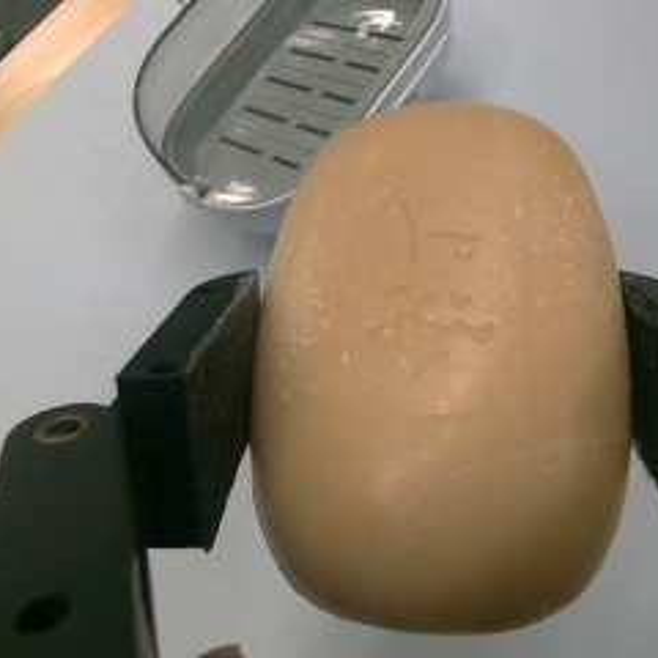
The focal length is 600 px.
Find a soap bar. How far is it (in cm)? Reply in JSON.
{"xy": [440, 437], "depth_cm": 7.9}
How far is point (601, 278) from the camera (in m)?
0.093
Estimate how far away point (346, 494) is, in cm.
8.0
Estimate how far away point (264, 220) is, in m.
0.214
